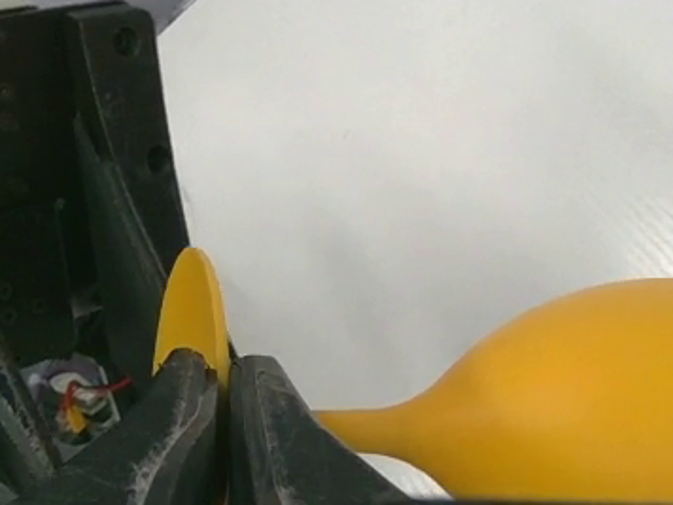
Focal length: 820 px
The point at <386, 258> is less than 200 mm from camera, true? Return a boolean. Answer: false
Estimate how far from the lens the point at <103, 78> is. Reply in plain English. Answer: The point at <103, 78> is at a depth of 204 mm.
What distance separates the point at <225, 80> from the camera? Reply in plain English. Answer: The camera's distance to the point at <225, 80> comes out to 615 mm.
